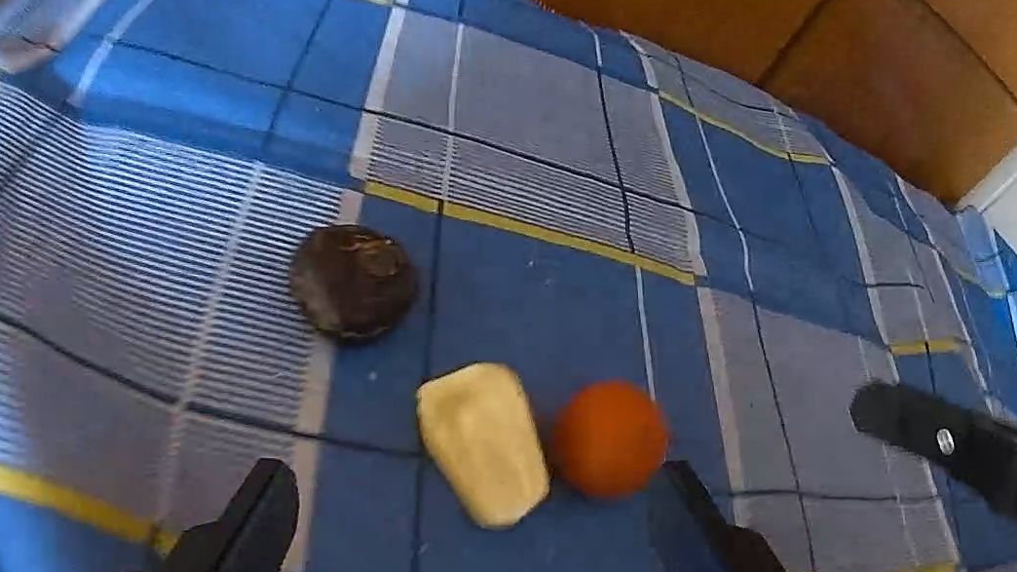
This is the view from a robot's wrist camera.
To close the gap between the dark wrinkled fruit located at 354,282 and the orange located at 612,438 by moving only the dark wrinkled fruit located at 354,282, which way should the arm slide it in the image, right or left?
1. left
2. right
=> 2
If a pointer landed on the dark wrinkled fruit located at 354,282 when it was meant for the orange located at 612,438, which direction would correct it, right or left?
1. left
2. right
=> 2
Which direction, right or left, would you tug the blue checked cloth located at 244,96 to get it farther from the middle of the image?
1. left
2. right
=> 1
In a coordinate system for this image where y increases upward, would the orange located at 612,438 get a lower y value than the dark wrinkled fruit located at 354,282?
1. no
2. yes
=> 2
